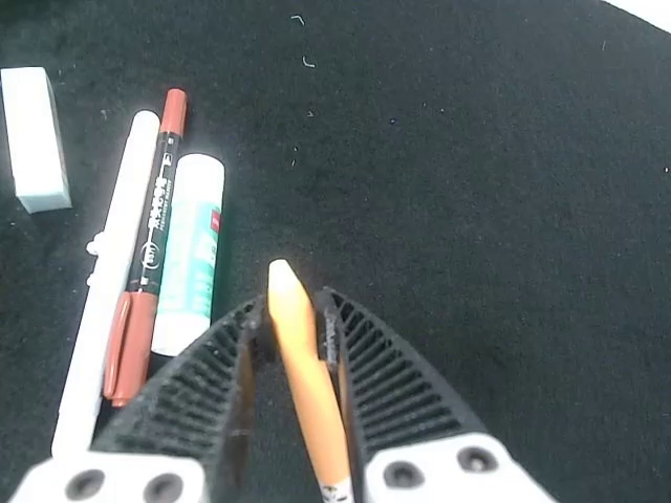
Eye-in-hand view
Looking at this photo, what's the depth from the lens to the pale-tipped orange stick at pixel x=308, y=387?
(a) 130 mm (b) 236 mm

a

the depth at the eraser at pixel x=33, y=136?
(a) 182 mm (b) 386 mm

a

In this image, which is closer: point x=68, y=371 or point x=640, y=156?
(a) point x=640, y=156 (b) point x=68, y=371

b

